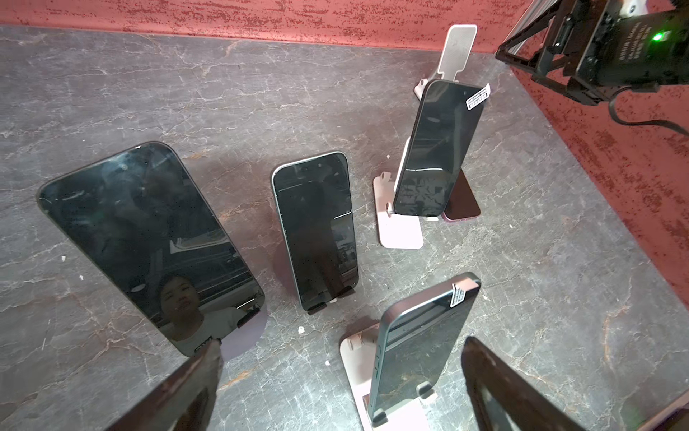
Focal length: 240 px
1. Tell me the sideways offset of the larger phone seen at (309, 181) relative to the end effector. I need it in millimetres. No need to be exact. Format: JSON Positive means right.
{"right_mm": -27}
2. After going 320 millimeters forward, am I still short of the white sticker seen at (484, 92)? Format: JSON
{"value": false}
3. Right or left: which way to slide the gripper toward the white sticker seen at (484, 92)? Format: JSON
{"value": "right"}
4. Along the tool's pointing axis, how far past the tip is the larger phone seen at (309, 181)? I need it in millimetres. No need to be exact. Format: JSON
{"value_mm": 133}
